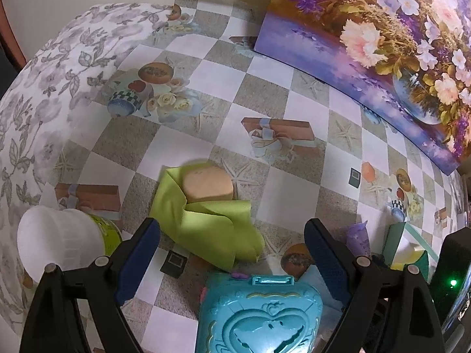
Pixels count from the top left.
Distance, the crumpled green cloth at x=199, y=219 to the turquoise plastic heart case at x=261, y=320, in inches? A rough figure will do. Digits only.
3
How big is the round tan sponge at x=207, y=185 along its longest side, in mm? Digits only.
48
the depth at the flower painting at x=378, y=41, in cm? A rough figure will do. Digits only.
19
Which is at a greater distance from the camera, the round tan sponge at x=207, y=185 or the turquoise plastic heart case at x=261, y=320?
round tan sponge
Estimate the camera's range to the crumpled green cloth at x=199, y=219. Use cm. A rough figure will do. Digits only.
15
